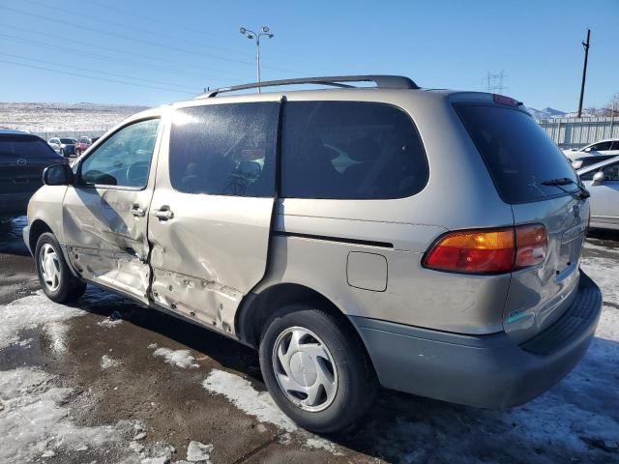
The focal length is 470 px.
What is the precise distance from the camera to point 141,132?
369 centimetres

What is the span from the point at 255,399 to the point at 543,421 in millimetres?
1724

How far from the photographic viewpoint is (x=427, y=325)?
7.10 ft

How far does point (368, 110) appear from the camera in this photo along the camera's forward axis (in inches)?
96.7

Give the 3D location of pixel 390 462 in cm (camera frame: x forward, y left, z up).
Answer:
(244, -42, -119)

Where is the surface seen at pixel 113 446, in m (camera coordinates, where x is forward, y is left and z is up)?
(2.58, 1.07, -1.17)

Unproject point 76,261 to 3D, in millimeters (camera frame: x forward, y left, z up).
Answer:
(4258, 2093, -265)

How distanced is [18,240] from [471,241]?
8181 mm

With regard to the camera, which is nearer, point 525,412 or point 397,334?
point 397,334

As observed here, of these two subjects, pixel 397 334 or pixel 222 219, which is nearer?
pixel 397 334

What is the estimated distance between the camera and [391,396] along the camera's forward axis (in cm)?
306

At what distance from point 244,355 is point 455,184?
7.45 ft

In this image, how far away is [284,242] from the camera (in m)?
2.56

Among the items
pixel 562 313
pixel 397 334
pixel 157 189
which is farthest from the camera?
pixel 157 189

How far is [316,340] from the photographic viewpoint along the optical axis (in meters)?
2.58

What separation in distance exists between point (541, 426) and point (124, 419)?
2.43m

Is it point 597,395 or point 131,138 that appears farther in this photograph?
point 131,138

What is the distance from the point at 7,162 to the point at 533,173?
25.4 ft

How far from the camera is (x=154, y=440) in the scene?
8.61 ft

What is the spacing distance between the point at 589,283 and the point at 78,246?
4035 millimetres

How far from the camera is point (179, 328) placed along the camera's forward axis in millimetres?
4219

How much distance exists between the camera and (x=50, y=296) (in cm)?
477

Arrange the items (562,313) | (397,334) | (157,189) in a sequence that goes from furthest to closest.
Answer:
(157,189), (562,313), (397,334)
